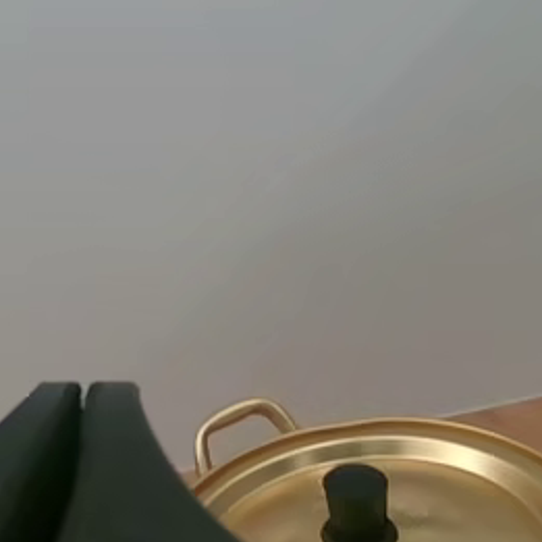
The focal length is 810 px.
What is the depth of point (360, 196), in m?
0.471
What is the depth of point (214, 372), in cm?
49.7
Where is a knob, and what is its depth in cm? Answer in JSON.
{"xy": [354, 507], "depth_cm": 28.4}
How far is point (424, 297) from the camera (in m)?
0.491
